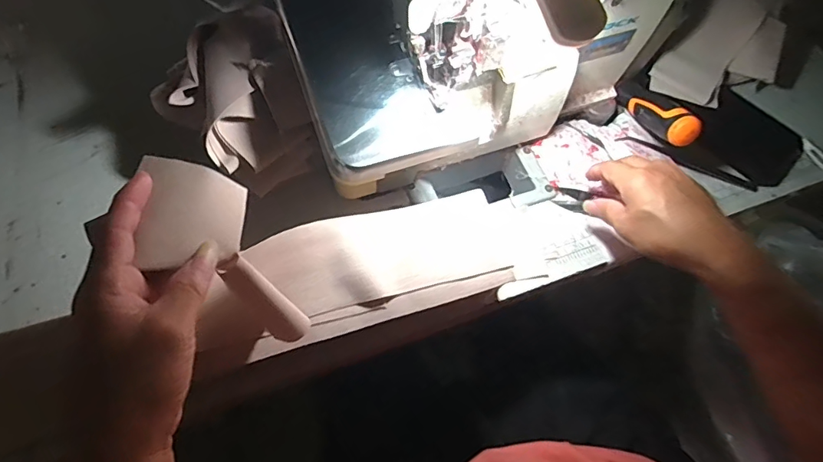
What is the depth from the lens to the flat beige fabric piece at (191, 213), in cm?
28.2
